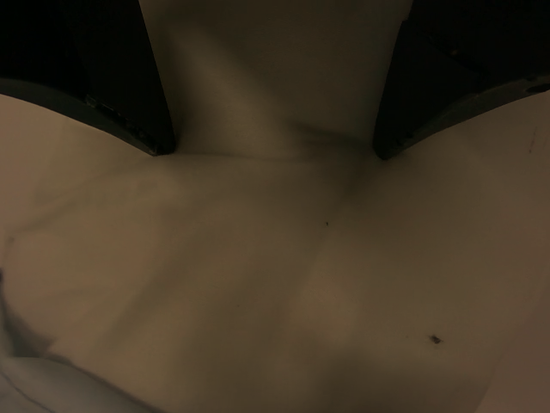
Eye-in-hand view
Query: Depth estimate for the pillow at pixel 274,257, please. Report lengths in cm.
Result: Around 14.0 cm
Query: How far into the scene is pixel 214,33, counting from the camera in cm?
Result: Around 14.1 cm
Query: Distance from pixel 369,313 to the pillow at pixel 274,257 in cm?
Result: Around 4.8 cm
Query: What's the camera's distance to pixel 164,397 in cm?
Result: Around 14.2 cm
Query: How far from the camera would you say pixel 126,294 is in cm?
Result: Around 14.2 cm
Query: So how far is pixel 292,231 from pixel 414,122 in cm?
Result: Around 6.1 cm
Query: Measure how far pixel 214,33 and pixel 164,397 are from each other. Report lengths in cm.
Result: Around 15.4 cm
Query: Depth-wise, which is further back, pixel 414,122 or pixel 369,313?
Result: Pixel 369,313
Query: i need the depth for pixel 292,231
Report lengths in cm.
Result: Around 14.0 cm
